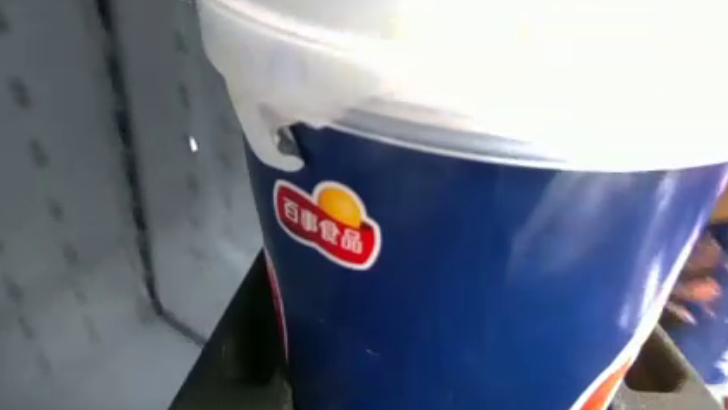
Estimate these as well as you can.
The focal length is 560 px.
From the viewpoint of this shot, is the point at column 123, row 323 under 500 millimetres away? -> Yes.
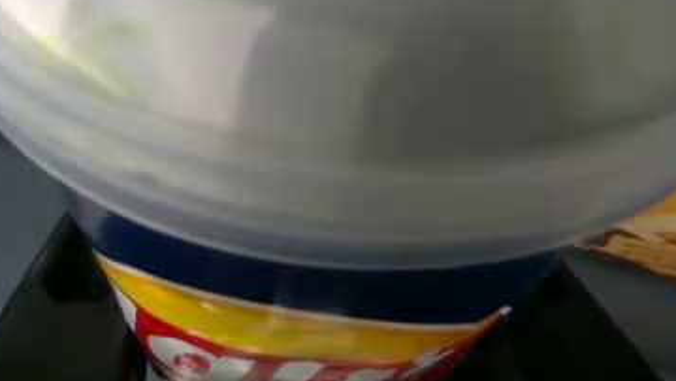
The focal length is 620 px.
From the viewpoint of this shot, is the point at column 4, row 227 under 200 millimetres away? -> No.
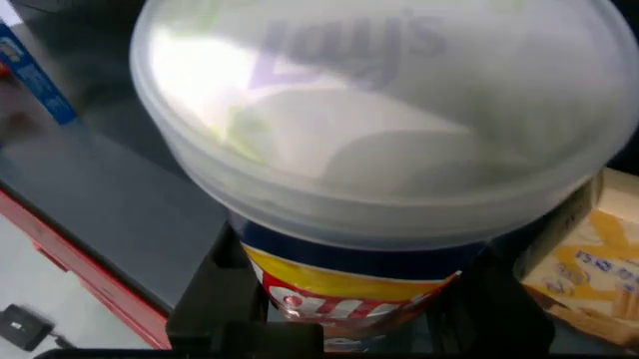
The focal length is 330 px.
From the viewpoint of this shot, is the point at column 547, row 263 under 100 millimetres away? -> No.
